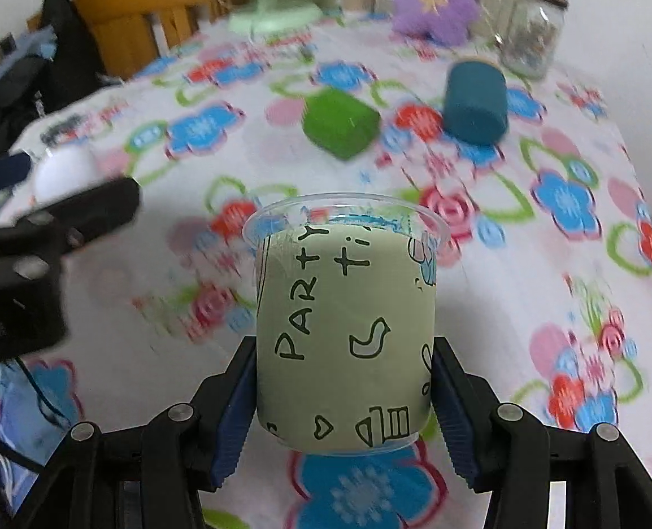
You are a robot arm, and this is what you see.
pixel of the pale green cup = (343, 323)
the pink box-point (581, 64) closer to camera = pink box not found
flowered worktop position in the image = (544, 267)
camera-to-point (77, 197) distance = 8.8 centimetres
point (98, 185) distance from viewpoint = 9.8 centimetres
